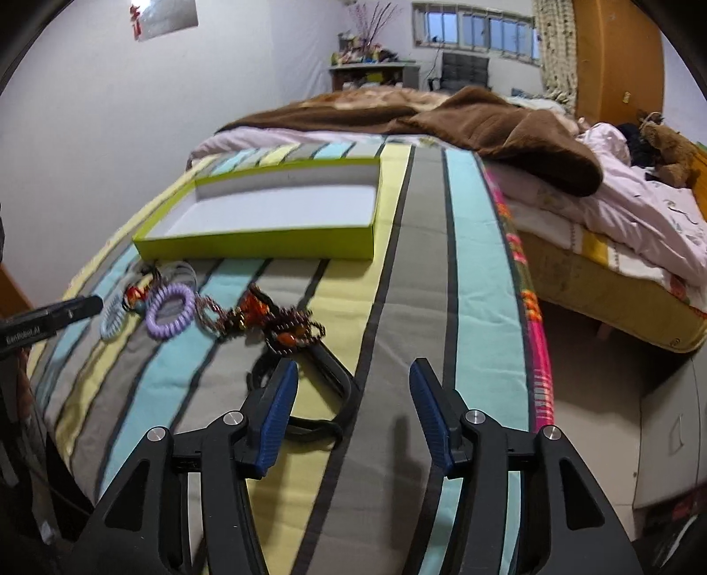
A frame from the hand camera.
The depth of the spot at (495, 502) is 4.2 cm.
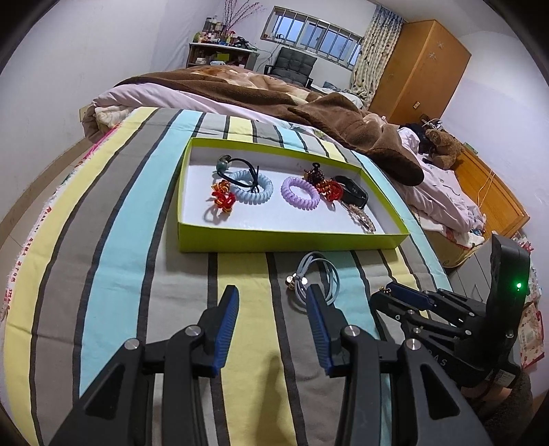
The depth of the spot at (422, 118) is 145.6 cm.
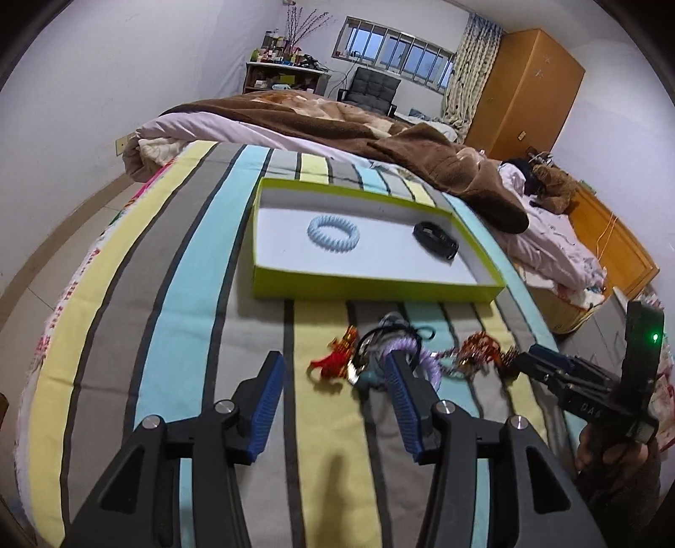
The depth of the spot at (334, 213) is 30.7 cm.
